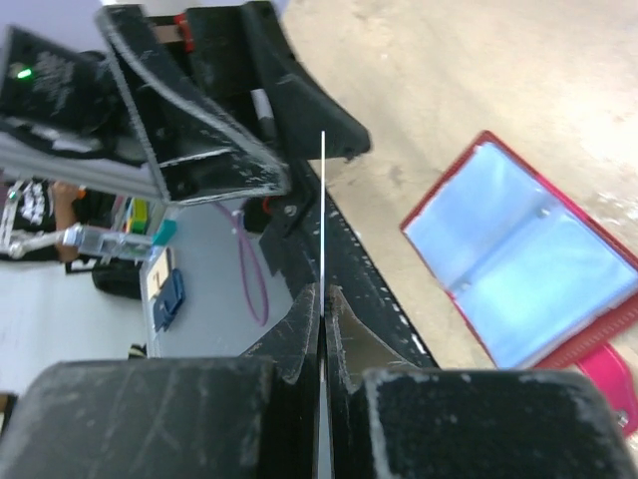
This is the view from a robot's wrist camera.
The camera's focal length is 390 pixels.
* **the surface at (x=557, y=328) depth from viewpoint (metres):** 0.220
* **farther item, the surface at (x=240, y=100) vs the surface at (x=413, y=171):** surface at (x=413, y=171)
* **measured depth of the surface at (x=342, y=454) (metres):** 0.061
* **the surface at (x=342, y=454) to the surface at (x=557, y=328) straight line (metres):** 0.205
